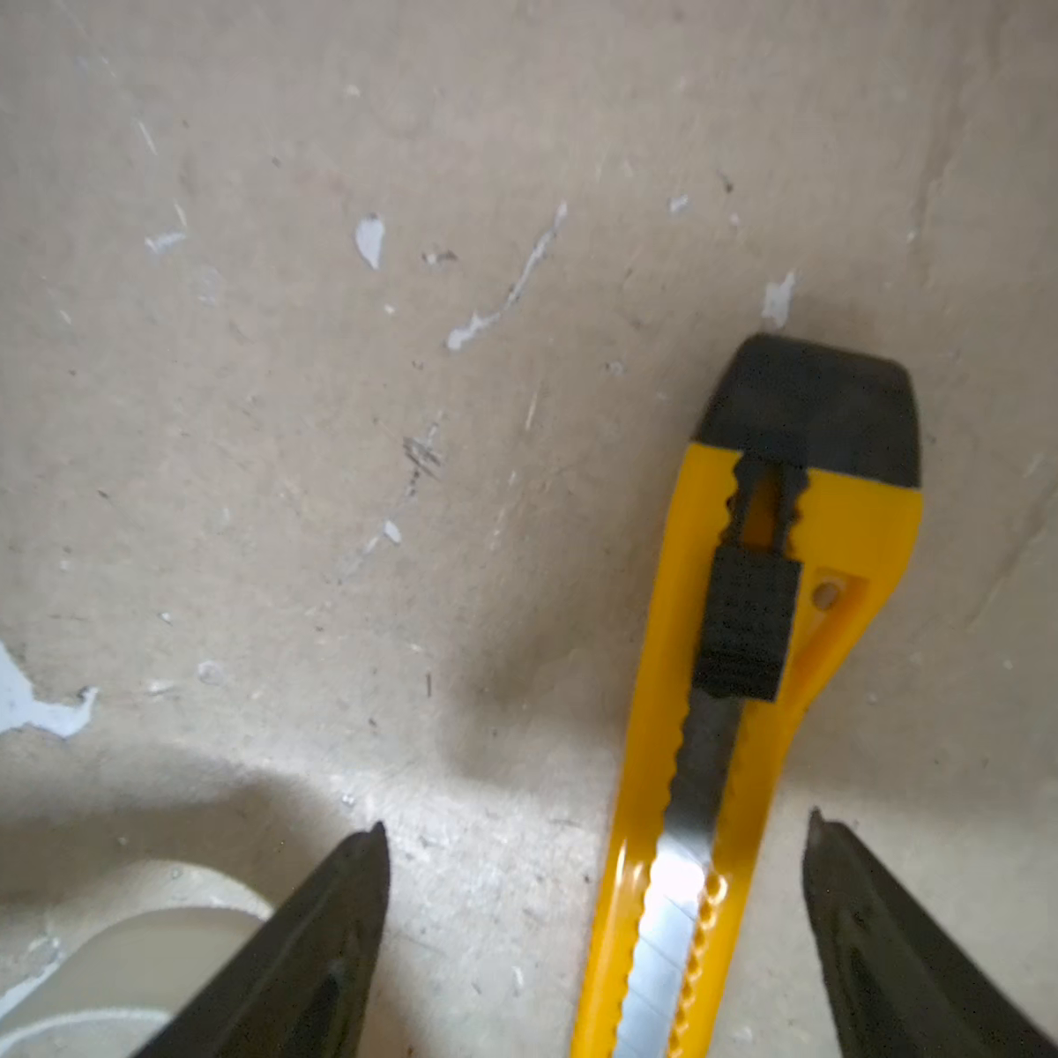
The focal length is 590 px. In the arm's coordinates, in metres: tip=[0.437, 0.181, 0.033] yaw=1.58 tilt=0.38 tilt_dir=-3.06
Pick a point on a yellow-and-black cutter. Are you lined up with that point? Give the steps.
Yellow-and-black cutter: pixel (793, 516)
Where the gripper would land: (597, 830)
Error right in the picture ≈ 0.031 m
Error up in the picture ≈ 0.053 m
Picture right, in the arm's axes = (cos(yaw), sin(yaw)) = (cos(1.58), sin(1.58)) = (-0.009, 1.000)
Picture up, in the arm's axes = (-sin(yaw), cos(yaw)) = (-1.000, -0.009)
Move = error right × picture right + error up × picture up = 0.031 × (-0.009, 1.000) + 0.053 × (-1.000, -0.009) = (-0.053, 0.031) m
Goal = tip + move = (0.437, 0.181) + (-0.053, 0.031) = (0.384, 0.212) m
Distance to move = √((-0.053)² + 0.031²) = 0.061 m
Lined up (within 0.02 m)? 0.061 ≥ 0.02, so no
